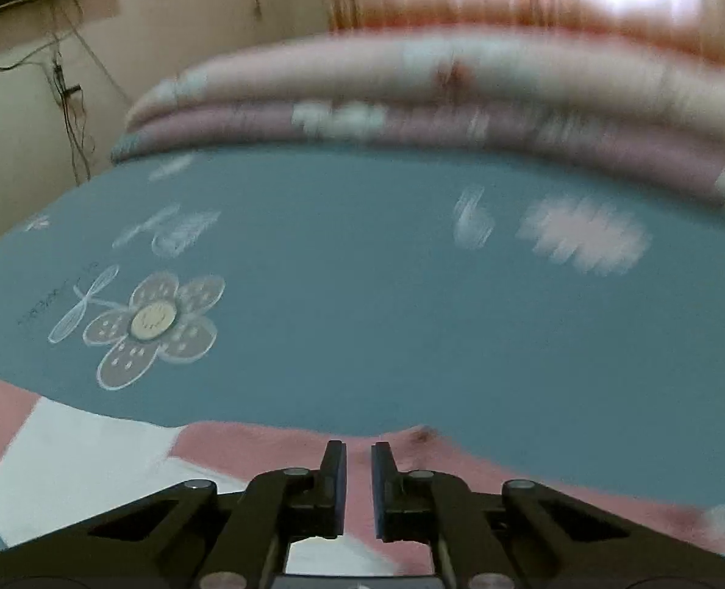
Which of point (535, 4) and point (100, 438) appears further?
point (535, 4)

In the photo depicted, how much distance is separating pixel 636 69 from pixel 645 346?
1.546ft

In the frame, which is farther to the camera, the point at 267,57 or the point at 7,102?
the point at 7,102

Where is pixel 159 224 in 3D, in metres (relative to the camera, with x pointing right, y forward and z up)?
(-0.308, 0.641, 0.114)

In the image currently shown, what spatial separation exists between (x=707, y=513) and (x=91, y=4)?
2.091 metres

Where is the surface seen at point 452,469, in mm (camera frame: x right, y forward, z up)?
(57, 264, -108)

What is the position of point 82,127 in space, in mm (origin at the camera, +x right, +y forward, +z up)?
(-1037, 1389, 659)

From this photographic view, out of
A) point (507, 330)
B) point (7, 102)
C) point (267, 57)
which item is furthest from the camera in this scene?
point (7, 102)

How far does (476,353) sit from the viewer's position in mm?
352

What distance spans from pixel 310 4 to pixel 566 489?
257.5cm

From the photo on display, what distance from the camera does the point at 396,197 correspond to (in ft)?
2.018

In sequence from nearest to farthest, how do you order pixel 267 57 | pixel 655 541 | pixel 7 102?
pixel 655 541, pixel 267 57, pixel 7 102

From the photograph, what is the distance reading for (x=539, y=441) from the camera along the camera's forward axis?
277 mm

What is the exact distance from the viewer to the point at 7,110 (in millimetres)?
1110

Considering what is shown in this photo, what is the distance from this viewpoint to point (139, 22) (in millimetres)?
1475

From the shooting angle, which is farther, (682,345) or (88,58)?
(88,58)

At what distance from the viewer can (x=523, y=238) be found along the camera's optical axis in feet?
1.622

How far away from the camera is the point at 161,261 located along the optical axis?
1.767ft

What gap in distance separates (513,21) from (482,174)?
63.20 inches

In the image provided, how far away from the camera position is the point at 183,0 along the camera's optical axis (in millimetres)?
1623

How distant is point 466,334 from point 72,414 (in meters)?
0.350

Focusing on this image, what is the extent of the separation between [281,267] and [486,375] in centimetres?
25.8

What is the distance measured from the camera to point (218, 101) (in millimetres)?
927
